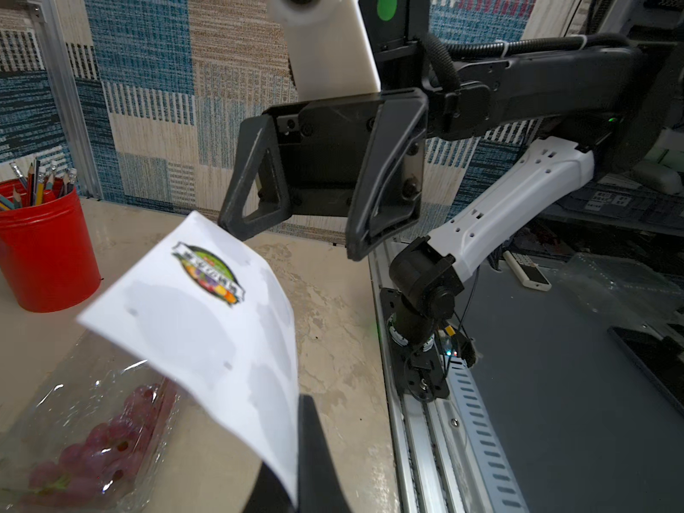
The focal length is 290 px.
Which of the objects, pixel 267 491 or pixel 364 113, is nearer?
pixel 267 491

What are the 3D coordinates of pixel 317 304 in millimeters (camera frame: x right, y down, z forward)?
(-47, 78, 502)

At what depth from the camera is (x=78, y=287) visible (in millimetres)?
378

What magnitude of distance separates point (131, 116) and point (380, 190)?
73.9 centimetres

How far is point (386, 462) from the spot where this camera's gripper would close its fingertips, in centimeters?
29.2

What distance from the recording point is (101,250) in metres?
0.488

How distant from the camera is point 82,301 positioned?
39.1 centimetres

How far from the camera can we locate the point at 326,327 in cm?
46.3

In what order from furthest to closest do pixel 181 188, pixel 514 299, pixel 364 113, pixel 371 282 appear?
pixel 181 188 > pixel 514 299 > pixel 371 282 > pixel 364 113

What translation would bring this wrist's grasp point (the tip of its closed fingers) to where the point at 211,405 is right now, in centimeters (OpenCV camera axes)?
(-1.0, -2.3, -4.6)

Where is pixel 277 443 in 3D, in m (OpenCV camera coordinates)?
(-0.014, 0.037, 0.061)

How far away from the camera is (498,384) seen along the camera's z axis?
454 millimetres

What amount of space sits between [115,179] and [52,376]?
0.549 m

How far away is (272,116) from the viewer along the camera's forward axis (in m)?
0.176

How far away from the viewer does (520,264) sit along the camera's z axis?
735 mm

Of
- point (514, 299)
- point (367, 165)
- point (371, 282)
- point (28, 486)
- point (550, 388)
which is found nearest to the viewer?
point (367, 165)

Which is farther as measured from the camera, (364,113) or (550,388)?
(550,388)

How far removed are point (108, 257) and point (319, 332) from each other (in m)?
0.409

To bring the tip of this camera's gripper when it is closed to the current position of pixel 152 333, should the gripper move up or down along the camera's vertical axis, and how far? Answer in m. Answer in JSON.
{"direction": "up", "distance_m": 0.035}

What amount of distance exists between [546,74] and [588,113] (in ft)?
0.331

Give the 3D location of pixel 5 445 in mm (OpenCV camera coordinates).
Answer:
(-330, 176, 242)

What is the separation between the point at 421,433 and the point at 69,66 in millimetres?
917

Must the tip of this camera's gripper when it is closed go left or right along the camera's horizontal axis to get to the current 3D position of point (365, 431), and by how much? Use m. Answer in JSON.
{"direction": "right", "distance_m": 0.039}

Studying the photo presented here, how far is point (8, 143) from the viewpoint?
1.539ft

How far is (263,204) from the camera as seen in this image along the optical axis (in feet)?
0.581

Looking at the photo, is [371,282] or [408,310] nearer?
[408,310]

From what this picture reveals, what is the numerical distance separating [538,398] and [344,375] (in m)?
0.277
